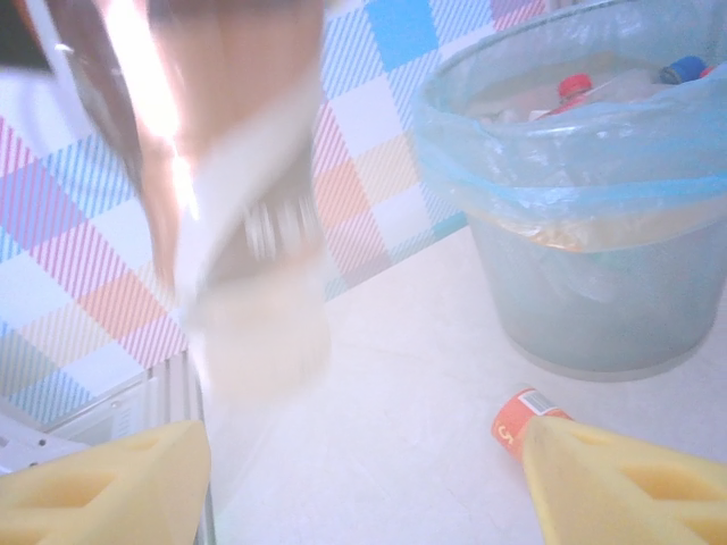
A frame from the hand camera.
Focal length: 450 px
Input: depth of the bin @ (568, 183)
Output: 27.4 cm.
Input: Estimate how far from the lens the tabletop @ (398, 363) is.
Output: 54.0 cm.
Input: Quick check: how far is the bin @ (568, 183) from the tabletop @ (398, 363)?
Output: 32.3 cm.
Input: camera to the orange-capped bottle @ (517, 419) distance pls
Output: 37.0 cm.
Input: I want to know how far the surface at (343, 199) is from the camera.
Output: 67.8 cm.
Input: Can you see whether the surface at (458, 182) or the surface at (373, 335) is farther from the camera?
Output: The surface at (373, 335).
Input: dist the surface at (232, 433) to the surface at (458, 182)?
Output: 41.3 cm.
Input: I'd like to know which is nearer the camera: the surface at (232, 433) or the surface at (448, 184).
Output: The surface at (448, 184).
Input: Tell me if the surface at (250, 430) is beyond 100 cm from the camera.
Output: No.
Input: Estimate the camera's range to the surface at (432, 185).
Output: 35.8 cm.
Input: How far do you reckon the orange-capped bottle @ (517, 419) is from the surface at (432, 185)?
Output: 20.6 cm.
